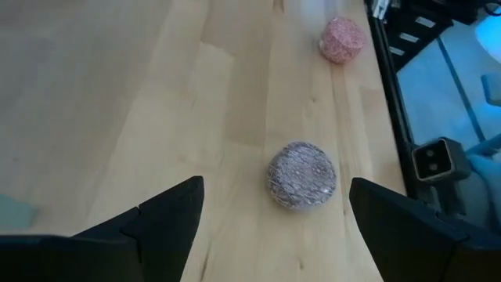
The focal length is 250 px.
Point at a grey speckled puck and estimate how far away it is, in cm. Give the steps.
Pixel: (302, 174)
Edge pixels: (268, 175), (336, 175)
Span in the image = 336 - 268 = 68 px
Physical span ≈ 6.6 cm
Distance = focal length * physical span / span in the image = 250 * 6.6 / 68 = 24.3 cm
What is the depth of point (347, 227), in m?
0.268
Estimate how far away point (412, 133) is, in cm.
36.1
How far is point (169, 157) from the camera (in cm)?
24.6
